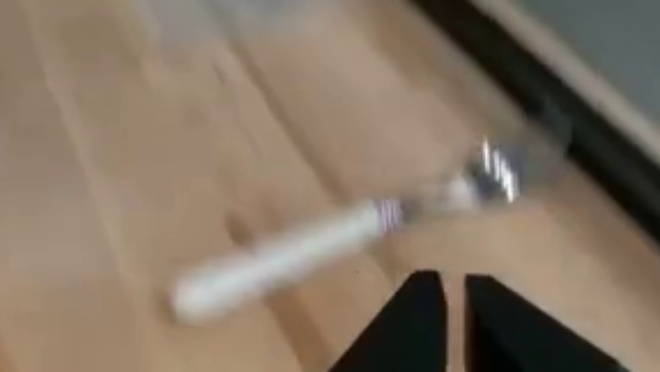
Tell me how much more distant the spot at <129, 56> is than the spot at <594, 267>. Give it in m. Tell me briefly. Around 0.117 m deeper.
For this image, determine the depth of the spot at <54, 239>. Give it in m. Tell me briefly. About 0.318 m.
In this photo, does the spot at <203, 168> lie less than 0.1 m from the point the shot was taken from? No
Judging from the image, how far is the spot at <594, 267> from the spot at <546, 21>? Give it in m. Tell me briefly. It comes to 1.635 m.
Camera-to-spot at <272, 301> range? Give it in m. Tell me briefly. Looks like 0.286 m.
